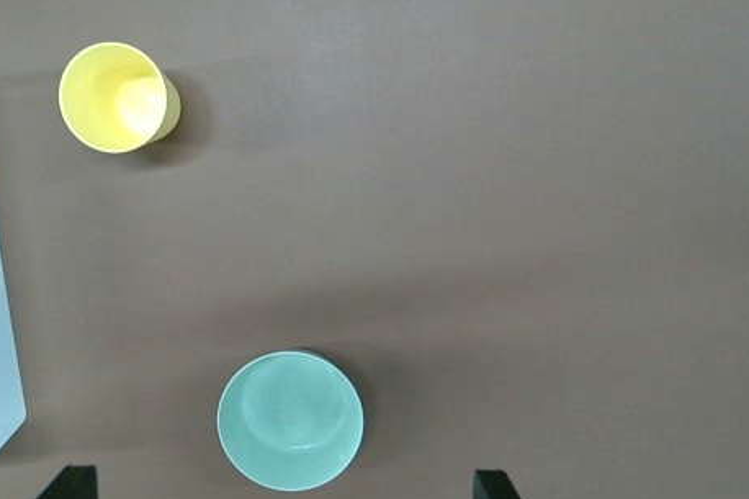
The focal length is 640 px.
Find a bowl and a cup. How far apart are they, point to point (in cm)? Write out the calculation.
Bowl: pixel (290, 419), depth ~ 57.0 cm
Cup: pixel (115, 97), depth ~ 52.4 cm
Difference across the image ~ 31.4 cm
Depth difference = 57.0 - 52.4 = 4.6 cm
Distance = sqrt(difference across the image**2 + depth difference**2) = sqrt(31.4**2 + 4.6**2) = 31.7 cm
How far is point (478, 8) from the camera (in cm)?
51.0
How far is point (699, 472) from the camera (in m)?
0.57
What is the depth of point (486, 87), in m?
0.52
